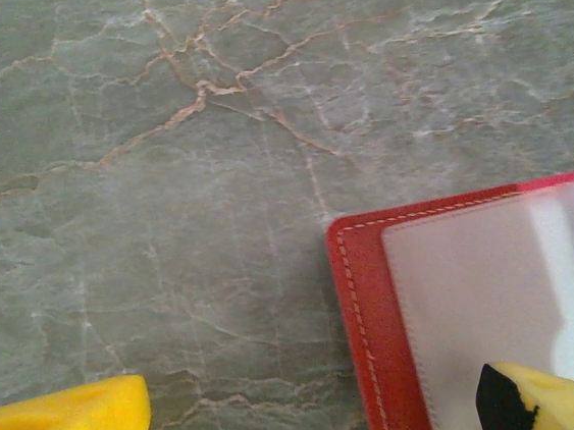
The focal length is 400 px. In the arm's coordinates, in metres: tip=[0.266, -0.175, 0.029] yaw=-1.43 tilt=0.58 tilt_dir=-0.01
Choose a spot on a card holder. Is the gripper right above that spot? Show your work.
Card holder: at (358, 327)
Spot straight below the gripper: (306, 367)
Gap right in the image ≈ 0.015 m
Gap up in the image ≈ 0.011 m
Image right, in the arm's axes = (cos(yaw), sin(yaw)) = (cos(-1.43), sin(-1.43)) = (0.140, -0.990)
Image up, in the arm's axes = (-sin(yaw), cos(yaw)) = (0.990, 0.140)
Move = gap right × image right + gap up × image up = 0.015 × (0.140, -0.990) + 0.011 × (0.990, 0.140) = (0.013, -0.013) m
Target = tip + move = (0.266, -0.175) + (0.013, -0.013) = (0.279, -0.188) m
Length of the move = √(0.013² + (-0.013)²) = 0.018 m
Lined up (within 0.02 m)? 0.018 < 0.02, so yes
